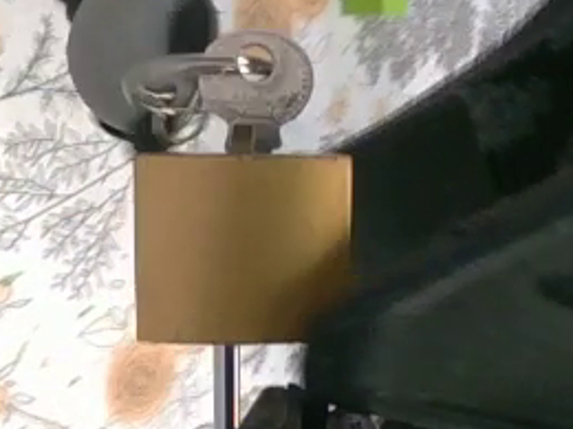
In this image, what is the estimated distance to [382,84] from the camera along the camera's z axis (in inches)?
21.36

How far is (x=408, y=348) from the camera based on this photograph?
125 millimetres

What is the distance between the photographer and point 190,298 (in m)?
0.130

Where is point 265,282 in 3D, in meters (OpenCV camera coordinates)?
(-0.003, 0.010, 0.130)

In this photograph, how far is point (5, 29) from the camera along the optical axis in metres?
0.337

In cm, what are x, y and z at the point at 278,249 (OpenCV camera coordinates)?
(-0.1, 0.5, 13.1)

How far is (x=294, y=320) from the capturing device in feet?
0.430

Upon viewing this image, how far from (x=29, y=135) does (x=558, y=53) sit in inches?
8.62

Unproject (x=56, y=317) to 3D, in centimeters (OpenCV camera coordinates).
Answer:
(-8.9, 4.1, 37.1)

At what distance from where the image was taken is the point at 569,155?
0.194m

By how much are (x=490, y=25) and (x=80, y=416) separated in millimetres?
398

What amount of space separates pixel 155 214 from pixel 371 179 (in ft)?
0.208

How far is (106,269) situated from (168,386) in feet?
0.236

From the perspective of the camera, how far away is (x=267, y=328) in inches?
5.13

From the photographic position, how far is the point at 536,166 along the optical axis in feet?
0.631

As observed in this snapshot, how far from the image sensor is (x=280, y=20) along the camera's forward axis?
1.511 ft

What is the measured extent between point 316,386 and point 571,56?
3.84 inches
